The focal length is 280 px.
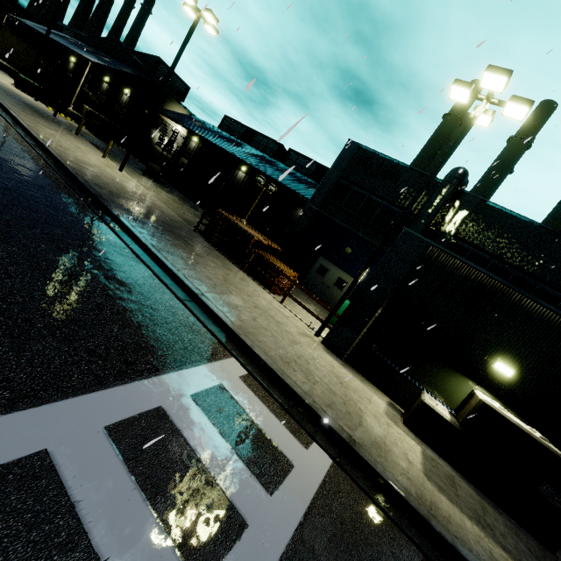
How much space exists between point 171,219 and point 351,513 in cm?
1318

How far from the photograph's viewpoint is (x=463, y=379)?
8.69m

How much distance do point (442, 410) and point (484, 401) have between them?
3.54 ft

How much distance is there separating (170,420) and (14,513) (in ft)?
5.77

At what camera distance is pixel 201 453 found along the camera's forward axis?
3.74 meters

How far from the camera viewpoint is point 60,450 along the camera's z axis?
2.83 meters

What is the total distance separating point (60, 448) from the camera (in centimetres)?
285

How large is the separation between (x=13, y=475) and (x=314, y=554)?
3355 millimetres

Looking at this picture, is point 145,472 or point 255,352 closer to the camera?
point 145,472

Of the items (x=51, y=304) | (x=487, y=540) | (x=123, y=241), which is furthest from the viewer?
(x=123, y=241)

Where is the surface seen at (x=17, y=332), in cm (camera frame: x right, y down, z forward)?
(-348, 69, 371)

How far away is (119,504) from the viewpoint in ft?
8.95

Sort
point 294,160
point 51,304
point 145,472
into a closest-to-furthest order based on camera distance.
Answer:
1. point 145,472
2. point 51,304
3. point 294,160

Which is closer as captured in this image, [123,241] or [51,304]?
[51,304]

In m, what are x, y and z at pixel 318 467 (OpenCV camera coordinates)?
(0.66, 3.23, 4.84)

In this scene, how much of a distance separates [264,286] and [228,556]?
401 inches

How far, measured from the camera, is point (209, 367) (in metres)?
5.52

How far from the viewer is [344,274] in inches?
733

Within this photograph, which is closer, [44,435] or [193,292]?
[44,435]

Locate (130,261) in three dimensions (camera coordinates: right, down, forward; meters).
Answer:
(-4.06, -0.51, 7.58)

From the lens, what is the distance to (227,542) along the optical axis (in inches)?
118

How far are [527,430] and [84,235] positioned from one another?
12292mm

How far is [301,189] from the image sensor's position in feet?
76.3
